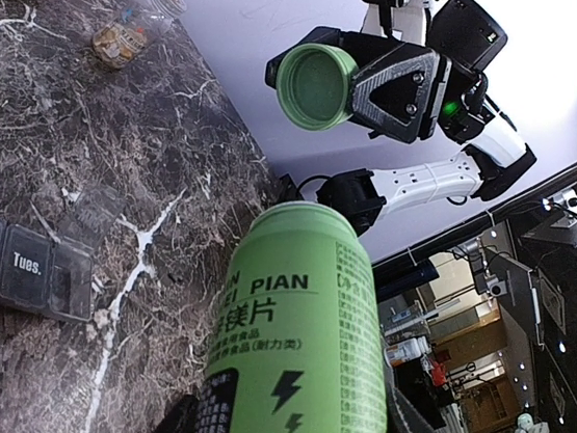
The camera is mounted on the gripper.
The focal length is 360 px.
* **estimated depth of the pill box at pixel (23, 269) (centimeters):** 13.7
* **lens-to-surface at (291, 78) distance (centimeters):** 20.1
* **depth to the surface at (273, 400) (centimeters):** 6.4
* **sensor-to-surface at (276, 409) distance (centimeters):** 6.3
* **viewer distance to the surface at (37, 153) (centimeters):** 19.5
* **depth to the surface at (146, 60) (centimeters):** 39.1
